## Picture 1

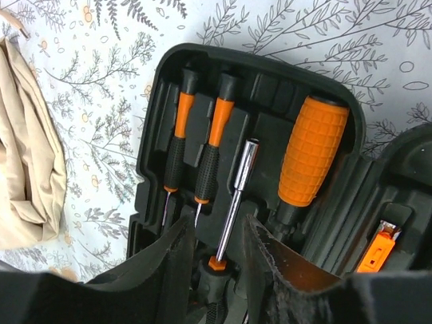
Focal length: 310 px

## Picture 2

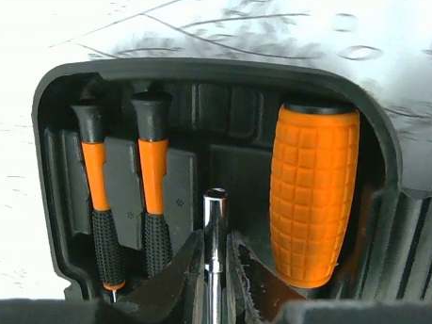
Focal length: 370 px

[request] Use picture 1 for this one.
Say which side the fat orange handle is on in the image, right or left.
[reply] right
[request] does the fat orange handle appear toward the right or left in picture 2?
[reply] right
